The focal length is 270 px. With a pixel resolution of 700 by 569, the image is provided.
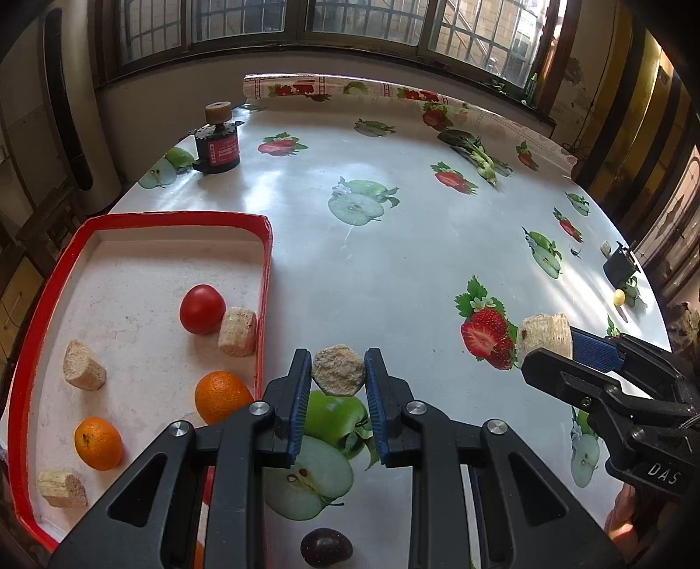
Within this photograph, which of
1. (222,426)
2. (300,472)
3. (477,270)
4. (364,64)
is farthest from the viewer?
(364,64)

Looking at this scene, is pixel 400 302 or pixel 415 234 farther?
pixel 415 234

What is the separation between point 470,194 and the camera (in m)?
0.346

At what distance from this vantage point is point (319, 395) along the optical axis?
6.59 inches

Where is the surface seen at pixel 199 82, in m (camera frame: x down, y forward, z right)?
(-1.115, 1.006, -0.744)

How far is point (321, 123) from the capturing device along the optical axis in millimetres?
443

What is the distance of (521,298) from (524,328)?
0.156 meters

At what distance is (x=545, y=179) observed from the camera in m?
0.482

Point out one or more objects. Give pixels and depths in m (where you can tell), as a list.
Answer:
- red-rimmed tray [267,263]: 0.195 m
- tomato [202,309]: 0.162 m
- dark plum [326,547]
- leafy vegetable [475,153]: 0.417 m
- small crumbly beige chunk [338,371]: 0.116 m
- yellow ball [618,298]

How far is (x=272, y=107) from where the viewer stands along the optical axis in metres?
0.452

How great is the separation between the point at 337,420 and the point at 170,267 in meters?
0.183

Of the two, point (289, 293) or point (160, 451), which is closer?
point (160, 451)

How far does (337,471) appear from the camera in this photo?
0.455ft

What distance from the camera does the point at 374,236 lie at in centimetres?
26.4

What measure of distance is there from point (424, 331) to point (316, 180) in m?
0.220

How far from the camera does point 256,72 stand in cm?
99.1

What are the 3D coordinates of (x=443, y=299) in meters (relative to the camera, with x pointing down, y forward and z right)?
(0.011, 0.226, 0.095)
